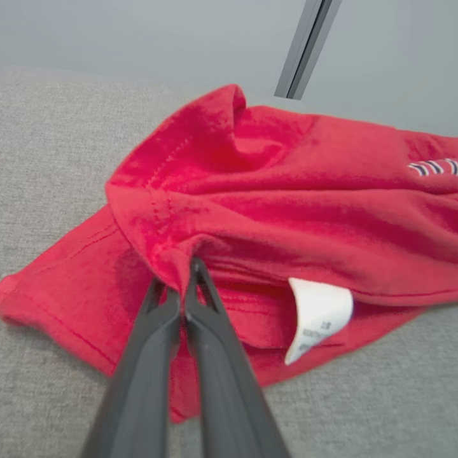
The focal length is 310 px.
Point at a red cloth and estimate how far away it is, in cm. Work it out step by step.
Position in the image: (286, 194)
Opposite edges: (216, 90), (325, 361)
Size in the image = √((325 − 216)² + (361 − 90)²) = 292 px
Actual size ≈ 12.1 cm
Distance = focal length × actual size ÷ size in the image = 310 × 12.1 ÷ 292 = 12.8 cm
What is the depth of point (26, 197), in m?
0.166
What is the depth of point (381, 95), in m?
0.663
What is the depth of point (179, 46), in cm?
56.1
